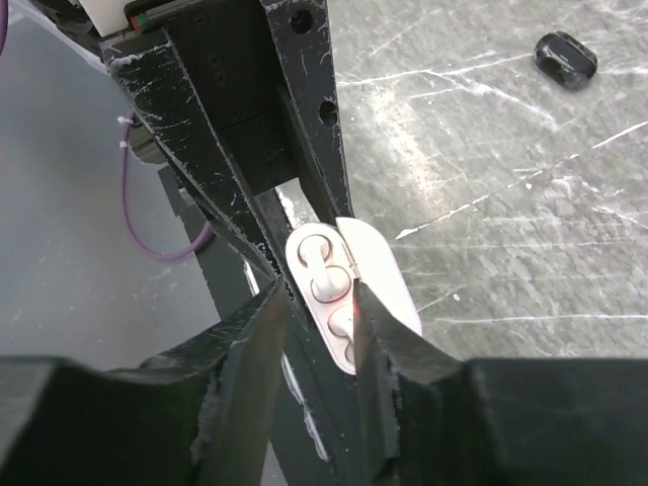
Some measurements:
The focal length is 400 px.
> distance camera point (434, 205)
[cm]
Around 44.0 centimetres
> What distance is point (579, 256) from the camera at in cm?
Around 40.9 centimetres
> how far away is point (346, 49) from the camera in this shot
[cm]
Around 47.8 centimetres
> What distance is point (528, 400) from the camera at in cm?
Around 3.1 centimetres
